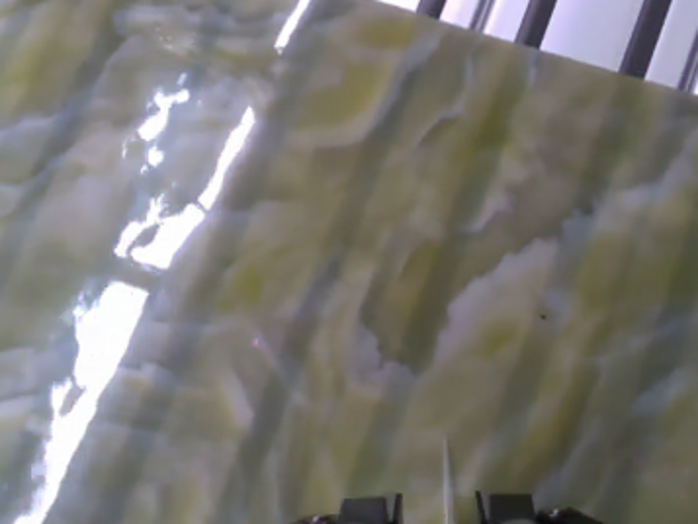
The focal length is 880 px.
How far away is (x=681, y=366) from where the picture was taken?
11.02 inches

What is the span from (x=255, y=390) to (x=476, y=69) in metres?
0.14

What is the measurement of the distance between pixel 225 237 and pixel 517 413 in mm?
124

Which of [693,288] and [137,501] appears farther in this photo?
[137,501]

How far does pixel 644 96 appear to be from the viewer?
0.30 m

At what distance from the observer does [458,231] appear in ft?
1.01

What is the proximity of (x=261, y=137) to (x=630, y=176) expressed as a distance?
0.448ft

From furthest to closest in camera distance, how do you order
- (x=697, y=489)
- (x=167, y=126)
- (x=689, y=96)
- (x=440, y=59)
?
1. (x=167, y=126)
2. (x=440, y=59)
3. (x=689, y=96)
4. (x=697, y=489)

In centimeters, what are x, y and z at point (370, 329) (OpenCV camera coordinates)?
(0.8, 2.4, 30.9)

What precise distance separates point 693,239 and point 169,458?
0.641ft

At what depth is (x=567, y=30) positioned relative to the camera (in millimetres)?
318

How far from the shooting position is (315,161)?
1.078ft

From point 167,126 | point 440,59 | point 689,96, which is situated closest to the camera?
point 689,96

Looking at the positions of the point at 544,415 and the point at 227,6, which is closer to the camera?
the point at 544,415

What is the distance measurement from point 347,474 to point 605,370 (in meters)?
0.09

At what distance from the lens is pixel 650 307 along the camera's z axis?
0.940 ft

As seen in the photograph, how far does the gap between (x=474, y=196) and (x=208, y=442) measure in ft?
0.41

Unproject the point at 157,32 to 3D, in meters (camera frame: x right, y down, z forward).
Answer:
(-0.074, -0.090, 0.358)

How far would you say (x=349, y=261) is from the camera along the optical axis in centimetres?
31.7

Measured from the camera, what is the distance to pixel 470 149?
0.32m

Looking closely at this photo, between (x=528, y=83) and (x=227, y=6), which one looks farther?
(x=227, y=6)

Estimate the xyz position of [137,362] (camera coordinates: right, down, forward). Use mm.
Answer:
(-75, 36, 328)

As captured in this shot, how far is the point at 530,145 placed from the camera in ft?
1.02
